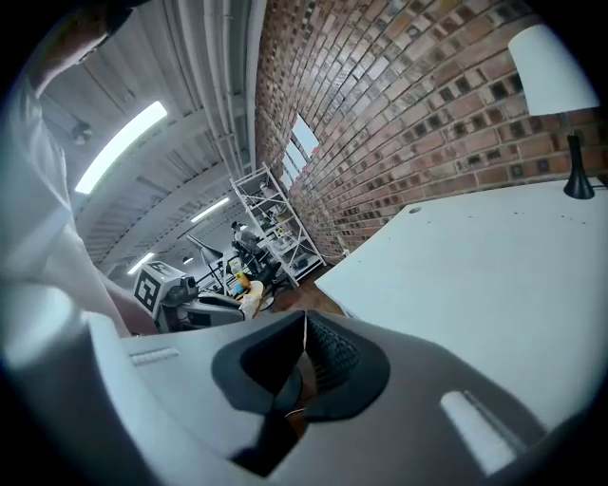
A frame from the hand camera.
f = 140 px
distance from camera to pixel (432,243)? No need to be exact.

~30 cm

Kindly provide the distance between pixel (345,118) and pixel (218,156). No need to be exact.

~322 cm

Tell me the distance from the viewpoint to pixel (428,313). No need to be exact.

~17 cm

